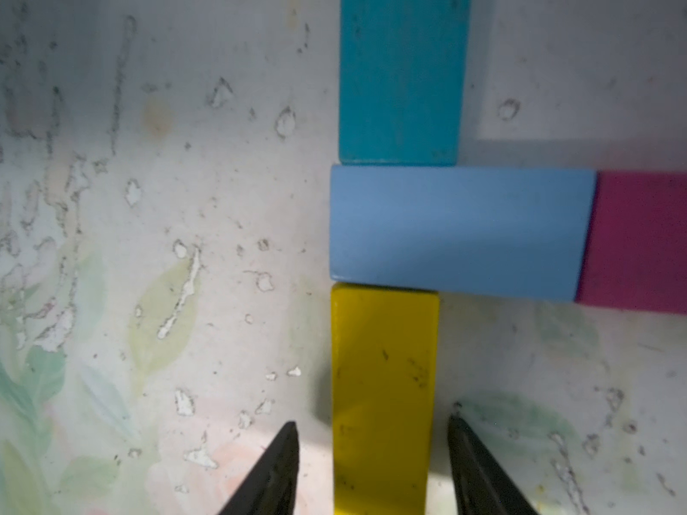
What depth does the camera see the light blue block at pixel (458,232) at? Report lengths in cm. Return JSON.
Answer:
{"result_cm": 6.6}
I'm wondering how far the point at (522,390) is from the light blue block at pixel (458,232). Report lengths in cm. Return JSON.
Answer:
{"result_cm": 5.3}
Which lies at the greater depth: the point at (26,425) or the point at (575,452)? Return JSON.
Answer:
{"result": "point at (26,425)"}
